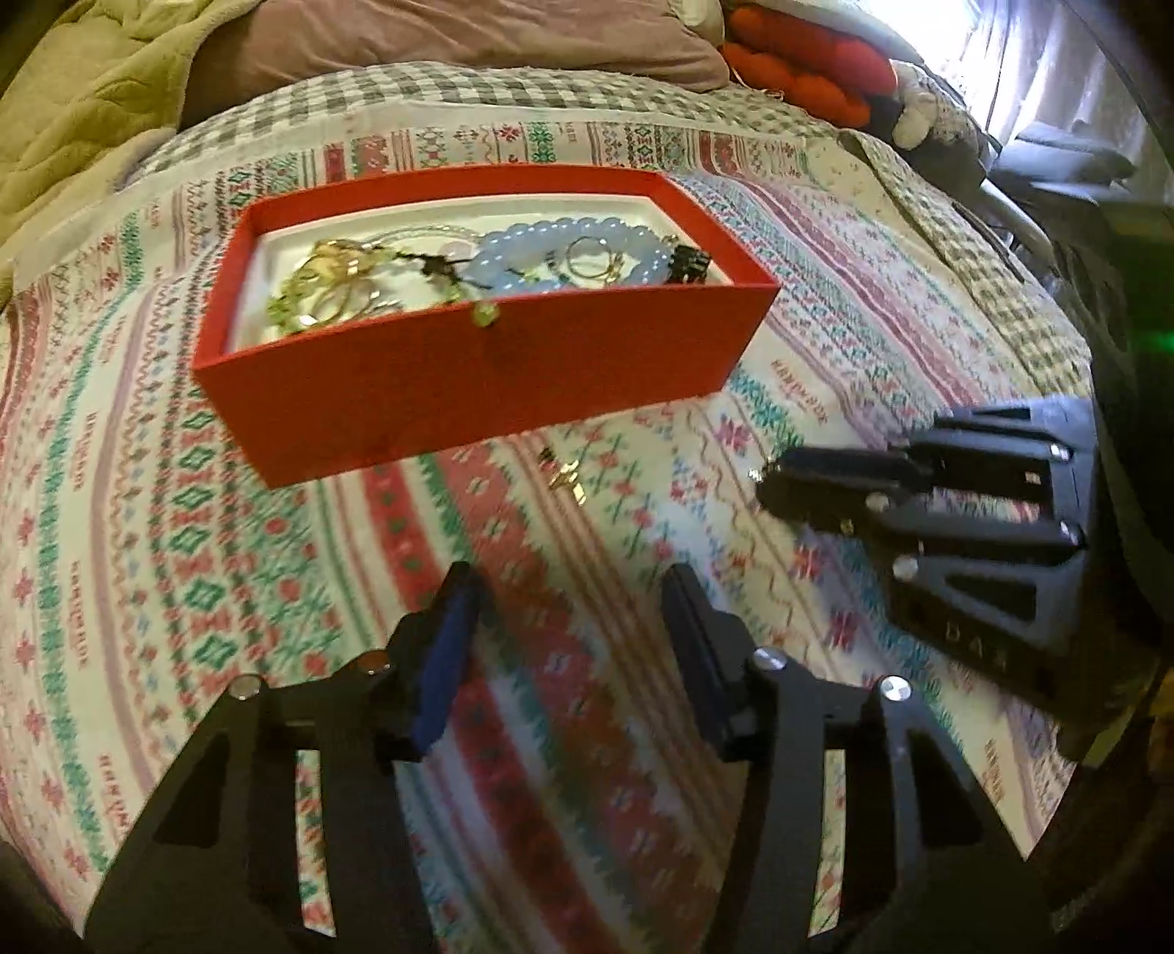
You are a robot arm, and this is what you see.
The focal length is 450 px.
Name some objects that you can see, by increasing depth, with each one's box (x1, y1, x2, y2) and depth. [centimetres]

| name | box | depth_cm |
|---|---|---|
| red box | [193, 164, 779, 487] | 10.7 |
| black hair clip | [666, 244, 712, 284] | 14.4 |

